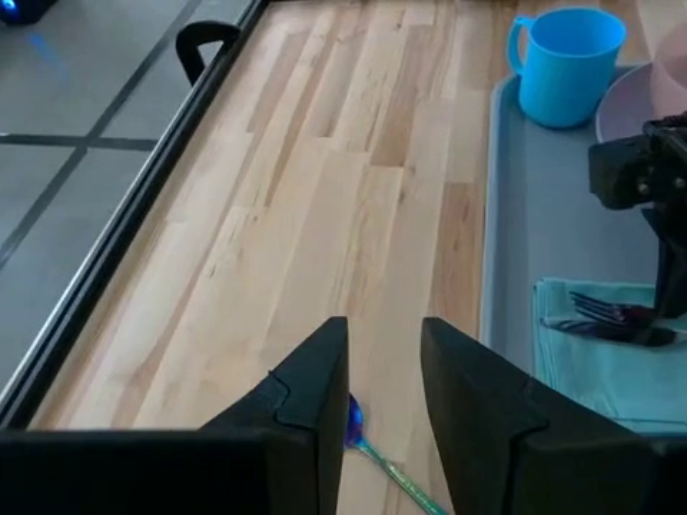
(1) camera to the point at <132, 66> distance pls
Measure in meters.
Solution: Roughly 2.446 meters.
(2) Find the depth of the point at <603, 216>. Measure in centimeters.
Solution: Maybe 41.6 centimeters.
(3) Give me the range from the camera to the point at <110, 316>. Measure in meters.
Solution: 0.441 meters from the camera.
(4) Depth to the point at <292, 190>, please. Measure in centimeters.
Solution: Around 50.3 centimeters.
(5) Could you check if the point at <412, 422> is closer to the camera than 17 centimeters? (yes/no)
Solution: No.
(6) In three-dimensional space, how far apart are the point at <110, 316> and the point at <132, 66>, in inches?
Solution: They're about 96.0 inches apart.
